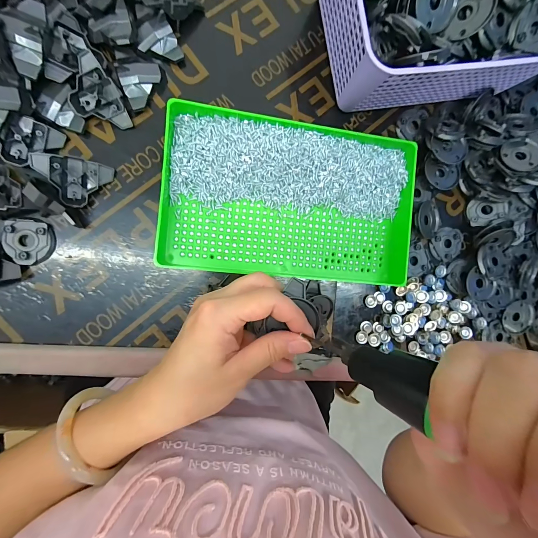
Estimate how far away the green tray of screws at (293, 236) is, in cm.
28.2
